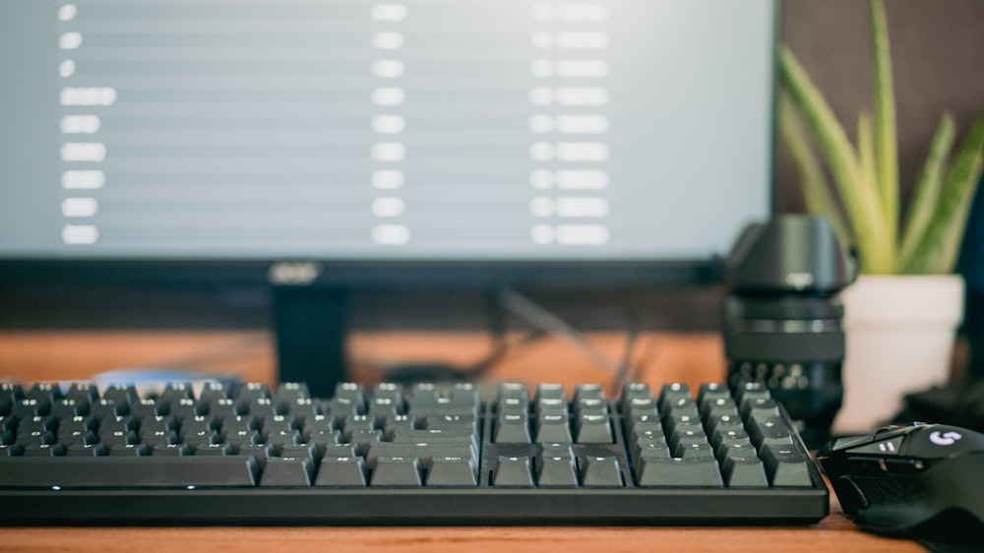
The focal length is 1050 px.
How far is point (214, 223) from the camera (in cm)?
71.6
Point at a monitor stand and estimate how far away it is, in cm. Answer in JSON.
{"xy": [311, 337], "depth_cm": 74.2}
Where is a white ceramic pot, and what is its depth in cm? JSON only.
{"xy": [895, 343], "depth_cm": 69.2}
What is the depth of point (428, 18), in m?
0.700
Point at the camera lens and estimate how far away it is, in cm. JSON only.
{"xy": [789, 317], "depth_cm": 63.3}
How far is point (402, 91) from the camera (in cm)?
70.7
